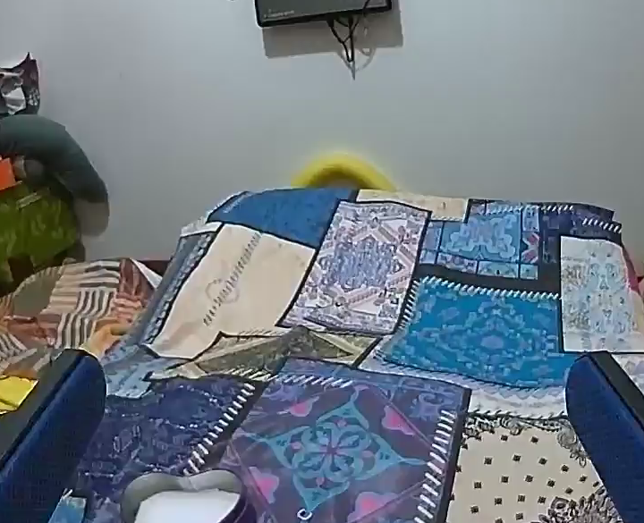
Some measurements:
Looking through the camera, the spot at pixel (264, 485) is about 44 cm away.
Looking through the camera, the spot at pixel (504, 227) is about 90 cm away.
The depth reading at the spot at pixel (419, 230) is 93 cm.
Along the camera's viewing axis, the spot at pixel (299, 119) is 167 cm out.
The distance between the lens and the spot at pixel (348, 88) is 160 cm.
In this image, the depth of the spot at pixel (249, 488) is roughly 44 cm.
